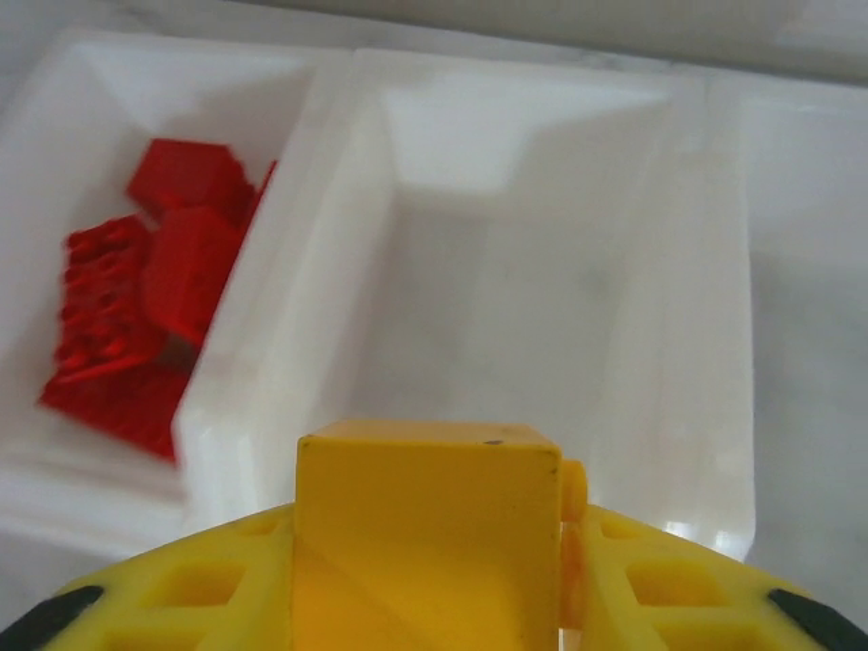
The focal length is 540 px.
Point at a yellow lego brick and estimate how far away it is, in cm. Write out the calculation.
Position in the image: (429, 521)
Opposite edges: (296, 536), (559, 536)
Size in the image = 559 − 296 = 263 px
Physical size ≈ 3.9 cm
Depth = focal length × physical size / size in the image = 540 × 3.9 / 263 = 8.0 cm
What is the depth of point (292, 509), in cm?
8.7
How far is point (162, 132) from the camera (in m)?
0.239
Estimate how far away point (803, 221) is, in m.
0.206
